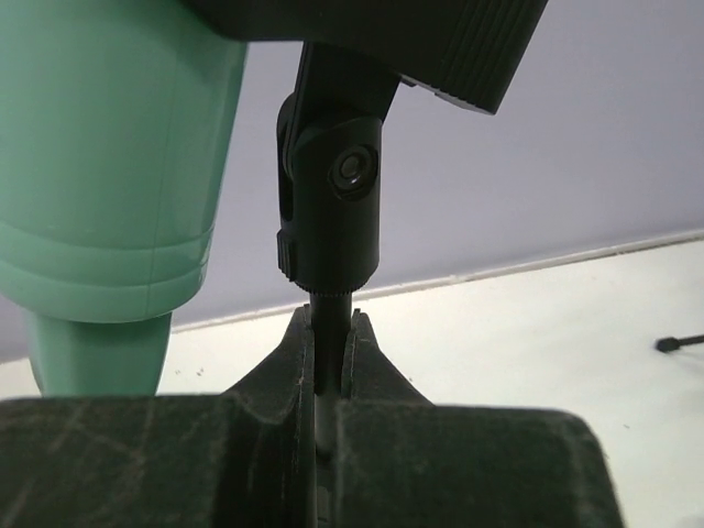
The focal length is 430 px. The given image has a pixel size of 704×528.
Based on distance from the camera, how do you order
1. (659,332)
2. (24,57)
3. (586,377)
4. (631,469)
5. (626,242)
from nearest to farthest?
1. (24,57)
2. (631,469)
3. (586,377)
4. (659,332)
5. (626,242)

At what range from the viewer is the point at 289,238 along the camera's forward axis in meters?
0.098

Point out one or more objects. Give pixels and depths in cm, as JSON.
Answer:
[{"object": "mint-green microphone", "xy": [110, 165], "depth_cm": 7.4}]

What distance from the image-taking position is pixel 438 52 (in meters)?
0.077

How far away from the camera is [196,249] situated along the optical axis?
0.303ft

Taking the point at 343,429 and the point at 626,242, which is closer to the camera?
the point at 343,429

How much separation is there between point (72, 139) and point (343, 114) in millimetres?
47

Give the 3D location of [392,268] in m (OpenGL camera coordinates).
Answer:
(0.049, 0.000, -0.572)

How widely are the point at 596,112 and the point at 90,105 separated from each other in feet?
1.857

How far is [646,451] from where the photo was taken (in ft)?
1.313

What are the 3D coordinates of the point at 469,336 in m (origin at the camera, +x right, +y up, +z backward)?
(0.136, -0.079, -0.513)

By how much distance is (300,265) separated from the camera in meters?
0.100

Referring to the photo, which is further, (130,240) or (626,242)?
(626,242)

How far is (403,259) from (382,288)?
0.049 meters

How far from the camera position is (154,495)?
29 mm

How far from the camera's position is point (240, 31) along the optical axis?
72 millimetres

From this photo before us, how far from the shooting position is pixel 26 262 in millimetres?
79

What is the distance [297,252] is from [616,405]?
46.4 cm
